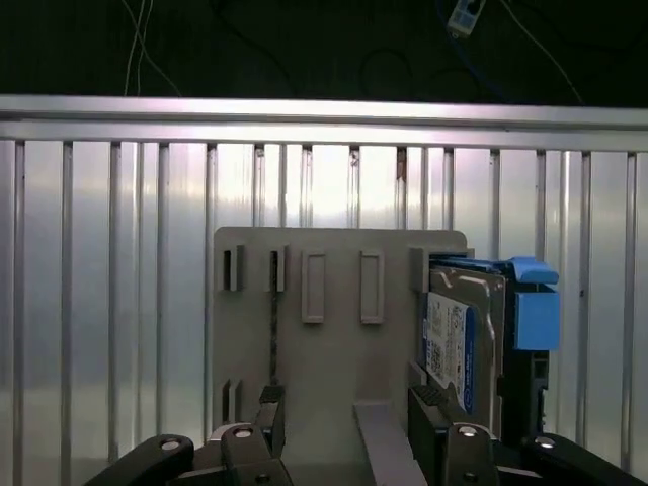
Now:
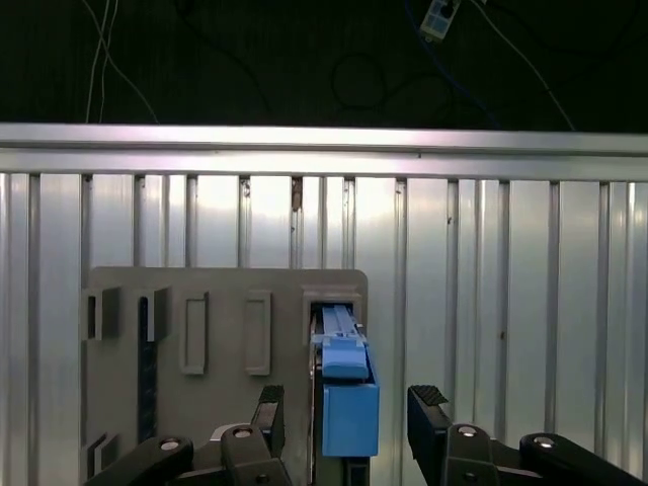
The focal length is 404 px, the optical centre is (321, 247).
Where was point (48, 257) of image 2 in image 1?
[175, 219]
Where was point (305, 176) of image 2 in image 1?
[409, 147]
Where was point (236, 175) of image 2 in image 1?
[347, 145]
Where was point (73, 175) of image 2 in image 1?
[199, 144]
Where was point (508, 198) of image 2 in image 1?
[590, 168]
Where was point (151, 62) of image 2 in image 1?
[185, 55]
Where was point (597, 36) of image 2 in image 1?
[619, 33]
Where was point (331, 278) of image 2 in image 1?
[435, 238]
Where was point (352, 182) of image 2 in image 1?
[450, 153]
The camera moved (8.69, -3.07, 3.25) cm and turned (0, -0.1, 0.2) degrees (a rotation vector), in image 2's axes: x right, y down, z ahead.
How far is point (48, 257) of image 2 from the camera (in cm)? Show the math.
Match in image 1: (175, 219)
Lens distortion: small
Corrected for the turn = (175, 219) rotated by (0, 0.1, -0.2) degrees = (176, 220)
Shift in x = 176 - 48 = 128 px
Pixels from centre = 176 - 321 = -145 px
Depth = (focal length * move right - pixels from centre * move ahead) / shift = (404 * 8.69 - (-145) * 3.25) / 128 = (3510.76 - (-471.25)) / 128 = 3982.01 / 128 = 31.1 cm
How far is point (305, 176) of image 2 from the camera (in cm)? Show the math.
Match in image 1: (409, 147)
Lens distortion: small
Corrected for the turn = (409, 147) rotated by (0, 0.1, -0.2) degrees = (409, 147)
Shift in x = 409 - 305 = 104 px
Pixels from centre = 409 - 321 = 88 px
Depth = (focal length * move right - pixels from centre * move ahead) / shift = (404 * 8.69 - 88 * 3.25) / 104 = (3510.76 - 286) / 104 = 3224.76 / 104 = 31.0 cm
